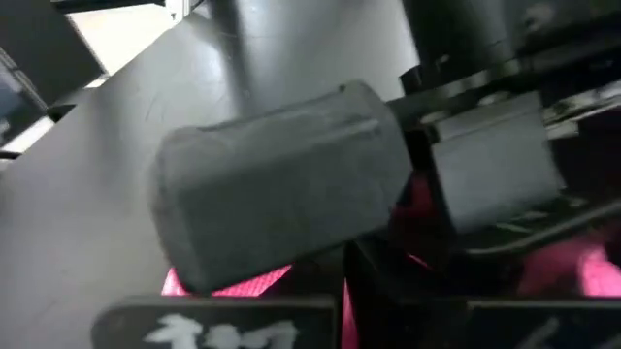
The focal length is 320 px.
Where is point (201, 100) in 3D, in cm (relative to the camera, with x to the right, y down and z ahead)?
(-8.9, -6.1, 25.0)

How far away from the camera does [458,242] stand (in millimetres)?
69

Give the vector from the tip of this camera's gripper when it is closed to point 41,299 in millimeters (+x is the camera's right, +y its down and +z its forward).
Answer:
(-134, 37, 32)

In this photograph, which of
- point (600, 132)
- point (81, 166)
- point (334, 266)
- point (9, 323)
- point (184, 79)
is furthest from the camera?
point (184, 79)

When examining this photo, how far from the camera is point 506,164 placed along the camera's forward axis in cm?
7.1

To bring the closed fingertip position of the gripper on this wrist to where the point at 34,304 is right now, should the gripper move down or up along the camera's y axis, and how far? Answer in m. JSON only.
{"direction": "down", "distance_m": 0.039}

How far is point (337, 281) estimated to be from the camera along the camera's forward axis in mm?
62

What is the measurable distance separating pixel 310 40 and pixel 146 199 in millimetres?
211

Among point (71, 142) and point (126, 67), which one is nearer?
point (71, 142)

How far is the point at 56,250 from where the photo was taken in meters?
0.161

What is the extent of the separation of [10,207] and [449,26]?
0.251 meters

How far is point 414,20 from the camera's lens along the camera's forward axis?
0.292 ft

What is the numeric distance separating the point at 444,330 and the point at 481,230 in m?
0.036

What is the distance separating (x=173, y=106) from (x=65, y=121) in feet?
0.303

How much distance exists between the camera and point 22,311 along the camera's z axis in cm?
13.8

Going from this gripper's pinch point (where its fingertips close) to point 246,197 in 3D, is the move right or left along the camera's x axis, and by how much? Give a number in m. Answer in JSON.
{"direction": "left", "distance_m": 0.020}

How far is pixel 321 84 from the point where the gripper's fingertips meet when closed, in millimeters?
157

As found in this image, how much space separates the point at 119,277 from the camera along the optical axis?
14.3cm

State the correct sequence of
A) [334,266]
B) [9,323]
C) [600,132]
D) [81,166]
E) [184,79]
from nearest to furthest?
[334,266]
[600,132]
[9,323]
[81,166]
[184,79]

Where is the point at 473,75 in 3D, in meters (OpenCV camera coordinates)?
(0.039, -0.024, 0.075)

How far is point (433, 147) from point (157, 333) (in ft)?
0.200

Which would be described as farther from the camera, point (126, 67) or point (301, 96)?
point (126, 67)

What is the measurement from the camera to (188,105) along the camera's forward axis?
0.246m

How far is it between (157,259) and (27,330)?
0.056 metres

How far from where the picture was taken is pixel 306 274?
0.214ft

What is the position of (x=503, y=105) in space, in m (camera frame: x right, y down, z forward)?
(0.044, -0.016, 0.072)

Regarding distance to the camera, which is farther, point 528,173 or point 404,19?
point 404,19
